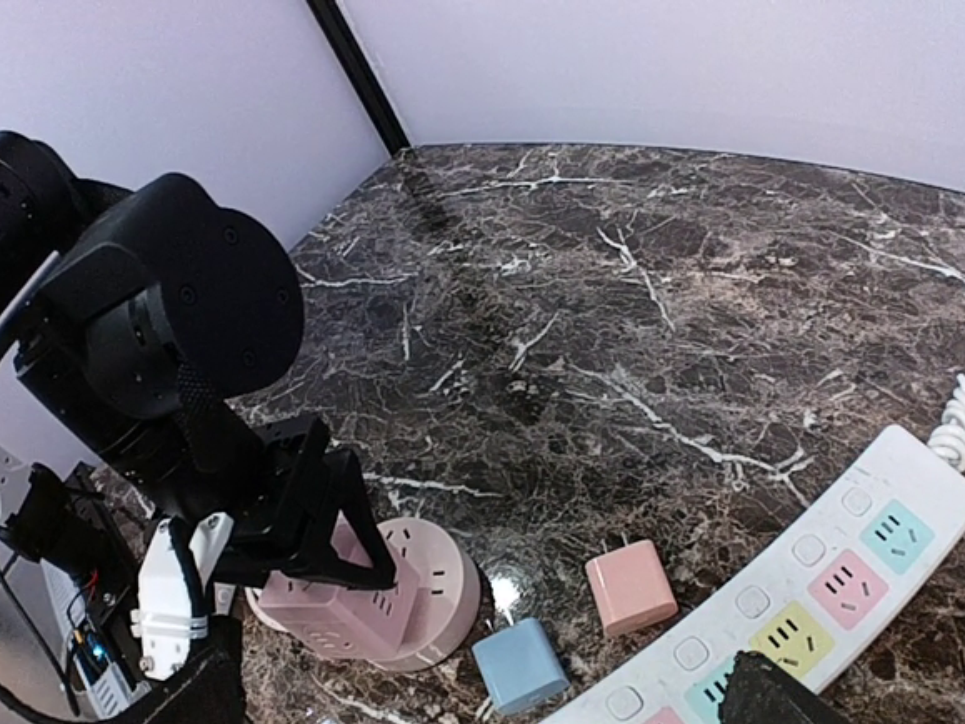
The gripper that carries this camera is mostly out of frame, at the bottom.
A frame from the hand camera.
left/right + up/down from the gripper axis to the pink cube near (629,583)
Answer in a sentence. The alignment correction needed for the pink cube near (629,583) in the gripper's frame is 8.0 centimetres to the right and 13.1 centimetres down.
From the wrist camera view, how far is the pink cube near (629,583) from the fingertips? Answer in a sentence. The Euclidean distance from the gripper fingertips to the pink cube near (629,583) is 22.5 centimetres.
